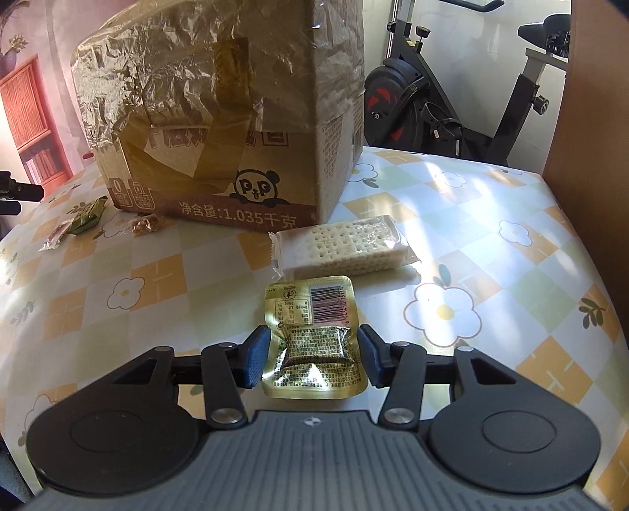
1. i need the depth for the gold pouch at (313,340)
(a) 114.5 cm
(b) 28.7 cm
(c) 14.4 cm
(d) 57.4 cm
c
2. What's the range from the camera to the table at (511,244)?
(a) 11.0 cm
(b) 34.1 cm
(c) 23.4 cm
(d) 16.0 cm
c
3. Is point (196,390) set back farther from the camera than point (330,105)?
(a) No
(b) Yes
a
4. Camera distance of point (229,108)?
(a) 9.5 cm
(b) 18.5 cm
b
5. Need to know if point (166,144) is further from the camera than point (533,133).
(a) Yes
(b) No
b
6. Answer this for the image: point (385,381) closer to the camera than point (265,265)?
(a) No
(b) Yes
b
